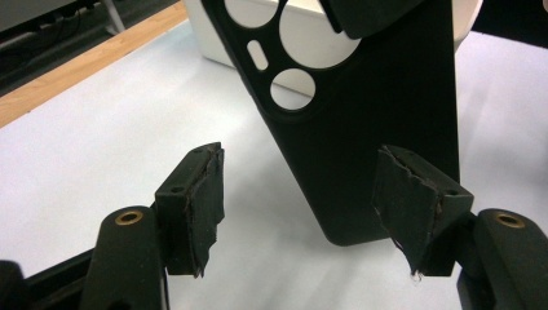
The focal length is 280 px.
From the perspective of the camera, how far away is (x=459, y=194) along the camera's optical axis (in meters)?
0.07

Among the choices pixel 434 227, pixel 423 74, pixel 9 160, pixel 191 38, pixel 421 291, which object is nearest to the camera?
pixel 434 227

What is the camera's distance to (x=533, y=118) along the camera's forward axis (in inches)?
10.74

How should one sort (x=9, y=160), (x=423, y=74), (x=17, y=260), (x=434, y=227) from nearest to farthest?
(x=434, y=227) → (x=423, y=74) → (x=17, y=260) → (x=9, y=160)

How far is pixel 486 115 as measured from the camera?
0.28m

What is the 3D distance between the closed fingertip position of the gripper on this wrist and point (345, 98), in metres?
0.04

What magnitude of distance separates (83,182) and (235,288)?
0.17 meters

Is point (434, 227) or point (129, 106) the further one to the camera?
point (129, 106)

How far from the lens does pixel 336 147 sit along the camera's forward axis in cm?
14.4

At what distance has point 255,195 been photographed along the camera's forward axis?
231 mm

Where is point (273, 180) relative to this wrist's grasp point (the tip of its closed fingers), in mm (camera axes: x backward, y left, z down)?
(-126, 10, 14)

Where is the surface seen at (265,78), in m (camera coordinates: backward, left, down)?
(-0.129, 0.004, -0.036)

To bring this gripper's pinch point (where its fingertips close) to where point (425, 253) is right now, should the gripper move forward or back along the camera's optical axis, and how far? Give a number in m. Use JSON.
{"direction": "back", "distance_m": 0.037}

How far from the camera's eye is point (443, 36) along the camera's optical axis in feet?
0.38

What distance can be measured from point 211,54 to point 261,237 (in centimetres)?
23.3

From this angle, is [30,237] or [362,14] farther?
[30,237]

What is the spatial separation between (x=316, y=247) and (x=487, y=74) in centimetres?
29.0

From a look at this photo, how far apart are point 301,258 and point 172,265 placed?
140mm

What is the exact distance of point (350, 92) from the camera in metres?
0.13

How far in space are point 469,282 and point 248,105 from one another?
0.26 metres

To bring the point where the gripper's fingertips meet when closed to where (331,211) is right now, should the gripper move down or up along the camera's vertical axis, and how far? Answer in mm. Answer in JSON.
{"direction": "down", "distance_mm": 25}

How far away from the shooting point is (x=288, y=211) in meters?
0.22

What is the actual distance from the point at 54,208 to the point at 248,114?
18.8 centimetres

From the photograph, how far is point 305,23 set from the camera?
0.24 metres

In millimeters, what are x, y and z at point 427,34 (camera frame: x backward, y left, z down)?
(-115, -63, -50)

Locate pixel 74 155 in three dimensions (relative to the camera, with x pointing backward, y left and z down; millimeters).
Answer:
(-266, 191, 0)
